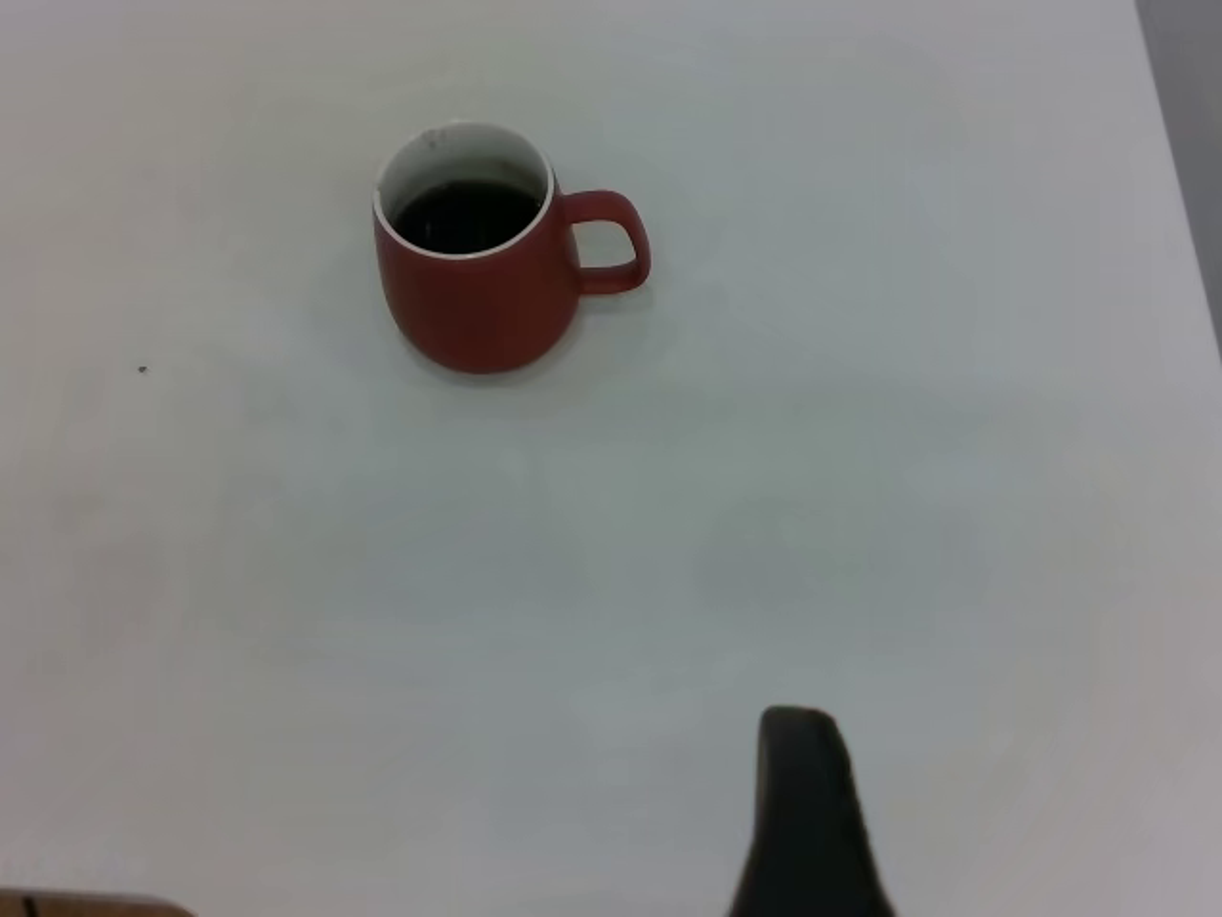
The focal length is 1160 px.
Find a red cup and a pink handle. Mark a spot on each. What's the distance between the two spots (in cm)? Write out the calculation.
Red cup: at (489, 310), depth ≈ 52.0 cm
Pink handle: at (587, 205), depth ≈ 54.1 cm
Difference in the image plane ≈ 6.7 cm
Depth difference = 54.1 - 52.0 = 2.1 cm
Total distance = √(difference in the image plane² + depth difference²) = √(6.7² + 2.1²) = 7.0 cm
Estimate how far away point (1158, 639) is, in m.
0.503
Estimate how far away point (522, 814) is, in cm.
47.0
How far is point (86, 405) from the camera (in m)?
0.568
